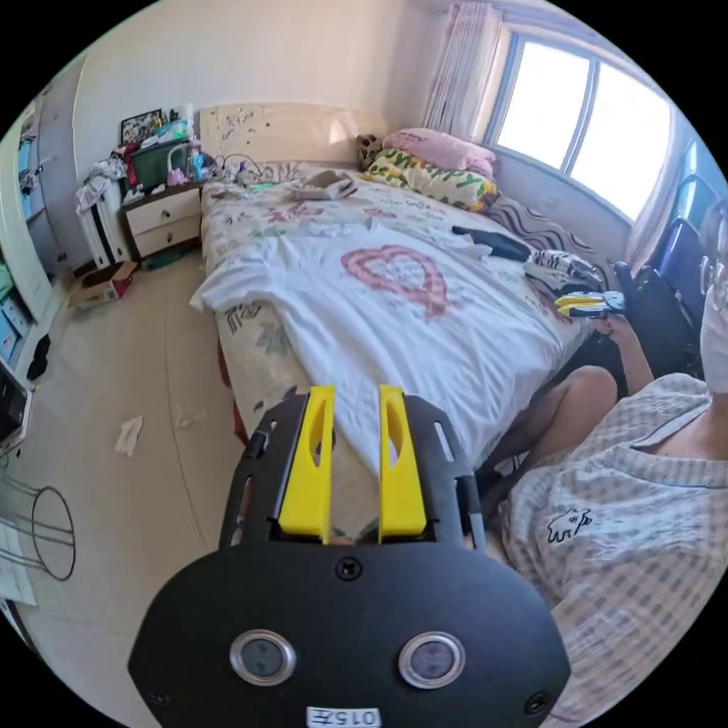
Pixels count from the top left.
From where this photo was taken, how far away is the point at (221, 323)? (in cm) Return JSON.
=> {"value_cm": 38.0}
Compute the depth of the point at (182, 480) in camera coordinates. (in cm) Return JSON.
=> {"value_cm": 55.4}
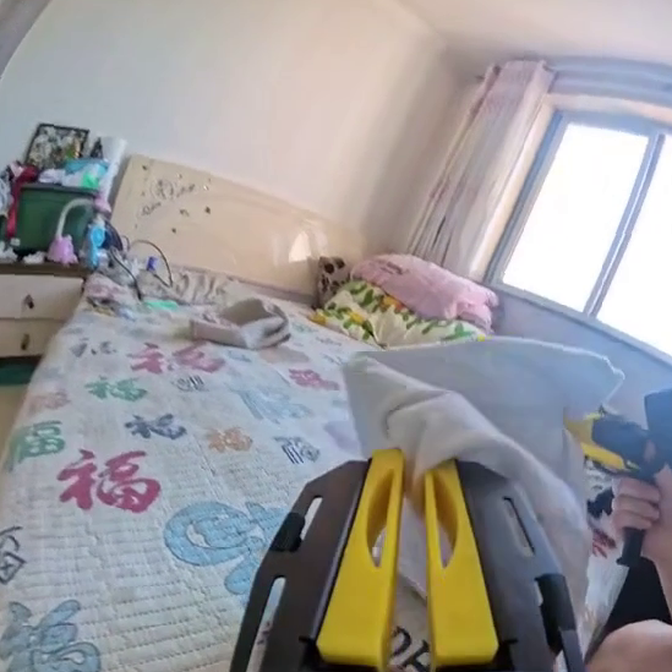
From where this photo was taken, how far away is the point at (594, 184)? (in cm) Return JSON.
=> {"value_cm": 182.1}
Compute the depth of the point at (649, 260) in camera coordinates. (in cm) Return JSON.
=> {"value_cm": 147.9}
